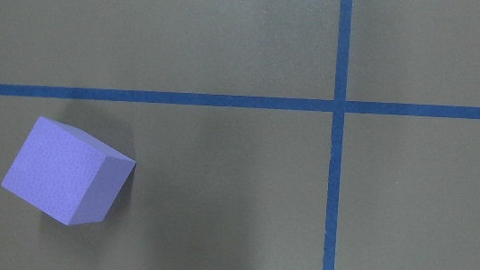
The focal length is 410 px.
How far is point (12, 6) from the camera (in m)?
0.372
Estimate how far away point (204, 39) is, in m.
0.363
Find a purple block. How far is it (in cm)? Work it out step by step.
Pixel: (65, 172)
Edges: (21, 147), (113, 200)
Apparent span = √((113 − 21)² + (200 − 147)²) = 106 px
Actual span ≈ 8.1 cm
Distance = focal length × actual span / apparent span = 410 × 8.1 / 106 = 31.3 cm
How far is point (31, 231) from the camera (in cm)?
37.0
